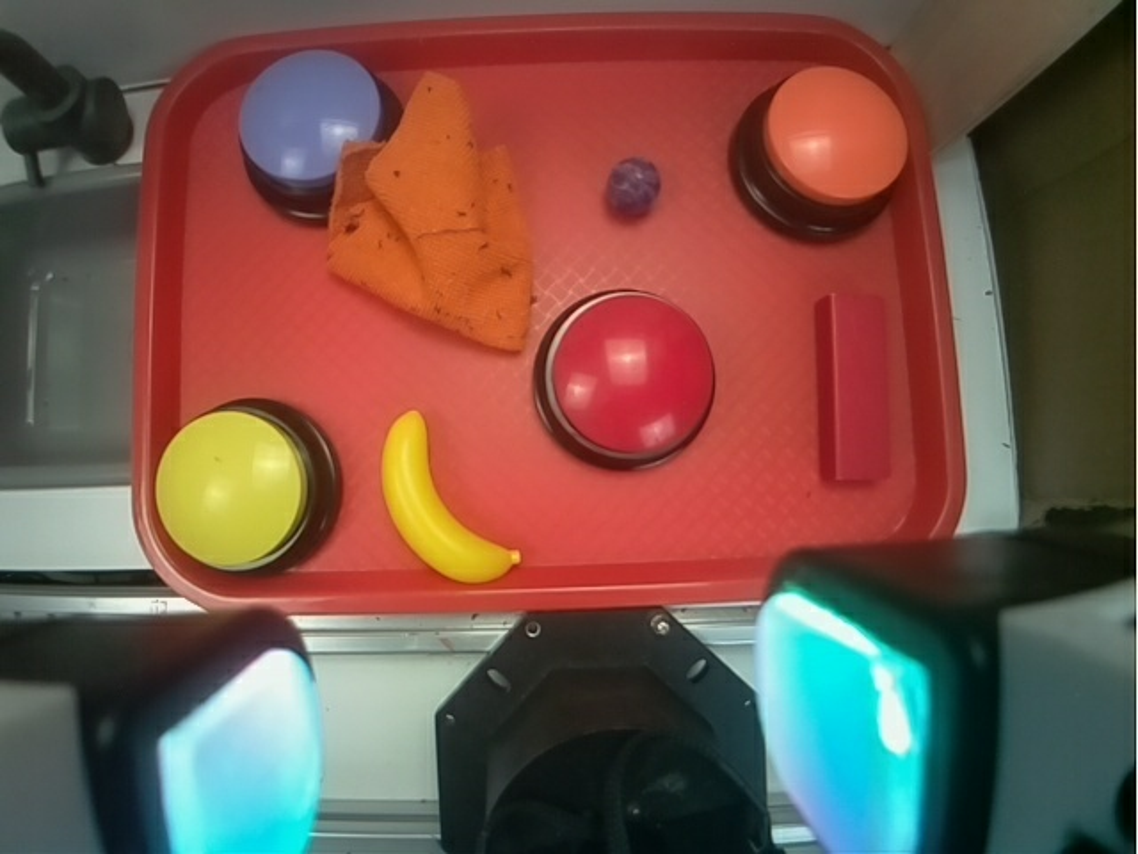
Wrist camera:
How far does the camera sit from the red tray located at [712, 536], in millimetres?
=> 288mm, roughly.
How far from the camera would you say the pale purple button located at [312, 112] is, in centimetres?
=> I'd estimate 27.5cm.
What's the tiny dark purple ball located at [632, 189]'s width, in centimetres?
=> I'd say 2.4cm.
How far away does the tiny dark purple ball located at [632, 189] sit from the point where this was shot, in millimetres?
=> Somewhere near 278mm.
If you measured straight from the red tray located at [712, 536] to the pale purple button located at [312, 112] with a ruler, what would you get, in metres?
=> Estimated: 0.284m.
